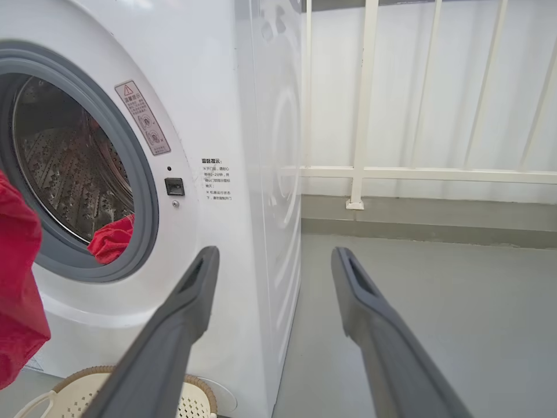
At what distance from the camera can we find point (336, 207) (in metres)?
1.100

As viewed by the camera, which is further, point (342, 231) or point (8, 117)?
point (342, 231)

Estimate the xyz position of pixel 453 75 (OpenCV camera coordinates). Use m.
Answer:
(0.568, -0.435, 0.923)

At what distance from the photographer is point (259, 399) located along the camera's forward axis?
435 millimetres

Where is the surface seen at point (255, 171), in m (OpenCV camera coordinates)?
(-0.026, -0.041, 0.306)

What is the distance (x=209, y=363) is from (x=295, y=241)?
0.951 feet

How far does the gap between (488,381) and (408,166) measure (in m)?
0.720

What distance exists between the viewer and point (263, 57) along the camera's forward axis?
0.991 ft

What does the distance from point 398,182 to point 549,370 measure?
720 millimetres

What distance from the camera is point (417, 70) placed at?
0.934 m

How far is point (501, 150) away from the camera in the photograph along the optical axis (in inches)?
39.14

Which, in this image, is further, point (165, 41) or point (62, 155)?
point (62, 155)

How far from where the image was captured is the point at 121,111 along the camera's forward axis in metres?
0.296

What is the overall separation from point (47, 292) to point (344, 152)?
950 millimetres

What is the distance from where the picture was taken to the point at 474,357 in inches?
23.34

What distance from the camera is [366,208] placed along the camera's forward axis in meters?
1.107

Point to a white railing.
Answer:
(417,175)

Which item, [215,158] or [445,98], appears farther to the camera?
[445,98]
